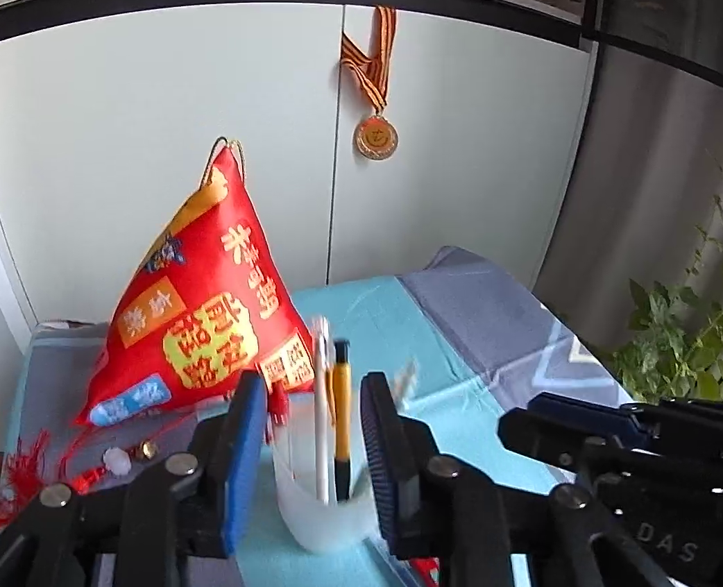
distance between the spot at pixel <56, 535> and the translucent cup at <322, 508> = 16.5 cm
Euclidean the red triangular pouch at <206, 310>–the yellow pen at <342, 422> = 11.2 cm
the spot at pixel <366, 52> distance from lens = 52.3 cm
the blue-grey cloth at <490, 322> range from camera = 45.4 cm
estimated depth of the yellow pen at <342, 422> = 23.2 cm
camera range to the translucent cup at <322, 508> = 19.5 cm
